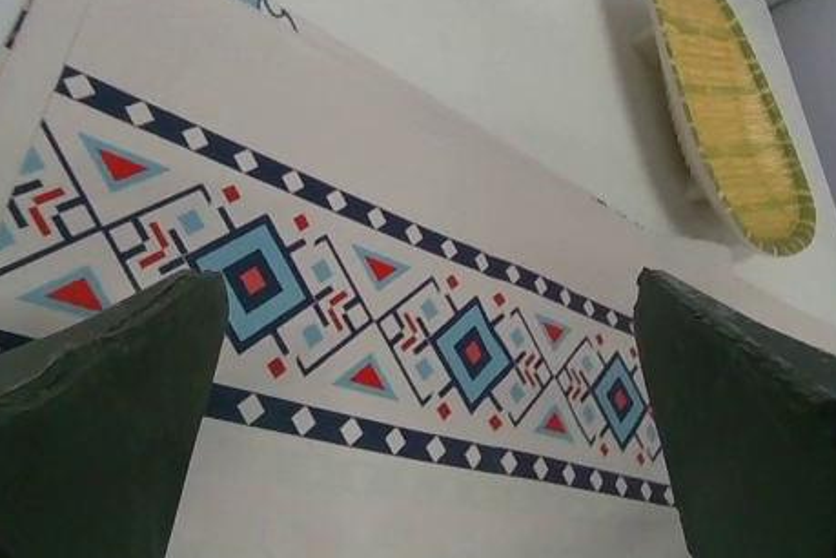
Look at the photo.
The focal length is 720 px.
(1) I'd like the distance from the camera to the yellow plate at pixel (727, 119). A rough figure will do.
Solution: about 0.51 m
(2) Quick one: lateral offset from the jaws to the yellow plate? A rough figure will do.
Solution: right by 0.22 m
